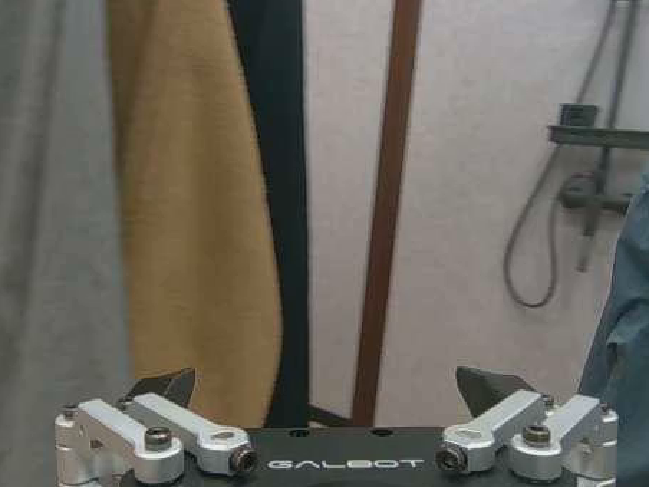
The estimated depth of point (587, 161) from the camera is 158 cm.
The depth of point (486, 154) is 172 cm.
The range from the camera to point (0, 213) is 40 cm.
